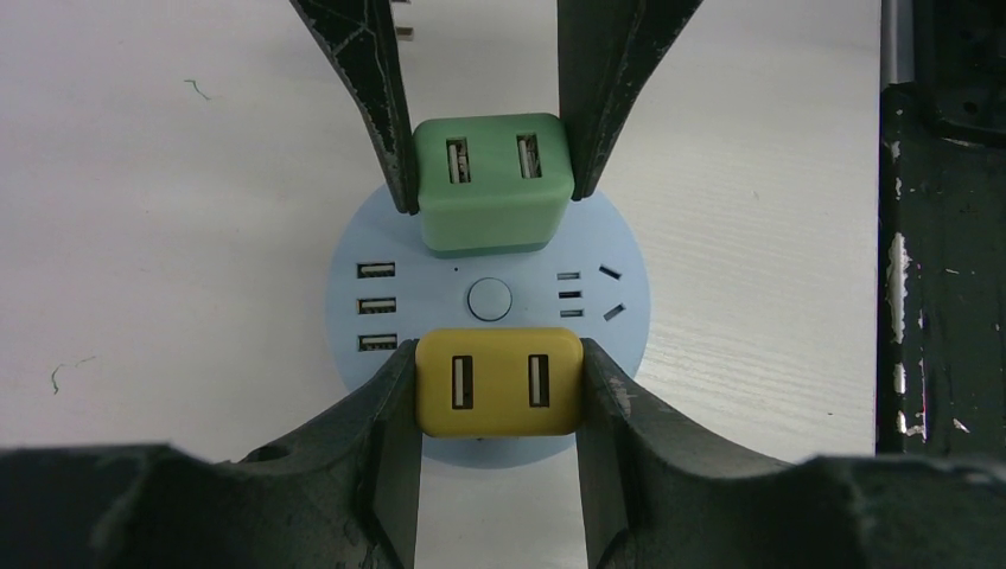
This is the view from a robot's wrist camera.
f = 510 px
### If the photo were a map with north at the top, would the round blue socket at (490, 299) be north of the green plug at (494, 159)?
no

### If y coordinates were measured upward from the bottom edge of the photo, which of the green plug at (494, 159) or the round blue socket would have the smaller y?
the round blue socket

